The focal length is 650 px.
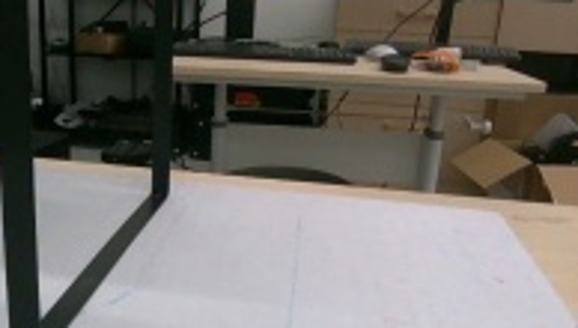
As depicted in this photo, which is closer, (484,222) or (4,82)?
(4,82)

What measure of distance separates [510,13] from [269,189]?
6.961 feet

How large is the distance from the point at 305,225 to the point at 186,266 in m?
0.093

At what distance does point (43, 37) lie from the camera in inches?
121.67

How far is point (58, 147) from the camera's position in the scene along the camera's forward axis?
1.855m

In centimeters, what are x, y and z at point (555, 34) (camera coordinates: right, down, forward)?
(90.4, -44.4, 237.5)

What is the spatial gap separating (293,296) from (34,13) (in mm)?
3131

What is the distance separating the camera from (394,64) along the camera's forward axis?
1410 millimetres

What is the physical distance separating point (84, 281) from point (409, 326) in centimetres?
14.5

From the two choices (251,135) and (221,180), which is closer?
(221,180)

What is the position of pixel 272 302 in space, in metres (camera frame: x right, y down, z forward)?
(-0.008, 0.062, 0.290)

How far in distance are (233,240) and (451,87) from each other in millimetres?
1080

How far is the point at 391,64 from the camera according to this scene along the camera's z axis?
1.413 meters

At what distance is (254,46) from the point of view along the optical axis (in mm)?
1627

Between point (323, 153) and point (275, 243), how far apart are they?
1.477 meters

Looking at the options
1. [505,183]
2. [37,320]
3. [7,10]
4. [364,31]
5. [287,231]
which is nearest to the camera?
[7,10]

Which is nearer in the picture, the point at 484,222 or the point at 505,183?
the point at 484,222

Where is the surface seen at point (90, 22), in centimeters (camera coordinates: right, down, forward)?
(-104.1, -74.2, 331.2)

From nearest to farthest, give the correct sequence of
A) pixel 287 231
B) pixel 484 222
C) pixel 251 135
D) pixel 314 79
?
pixel 287 231 → pixel 484 222 → pixel 314 79 → pixel 251 135

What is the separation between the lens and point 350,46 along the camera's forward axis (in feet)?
5.501

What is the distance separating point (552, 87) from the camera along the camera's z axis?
2480 mm

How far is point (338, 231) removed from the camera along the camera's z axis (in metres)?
0.385

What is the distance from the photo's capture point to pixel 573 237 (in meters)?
0.438
